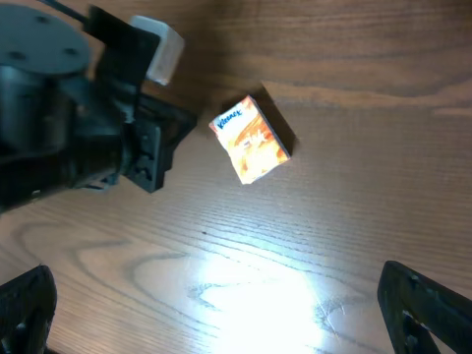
> My fingers vs the small orange tissue pack: how far apart, left to right? Report lengths in millimetres. Digits only. Use signs: + is right.
34
> Distance from the jaw tips to the small orange tissue pack along the approach axis? Report lengths in millimetres. Digits only.
224
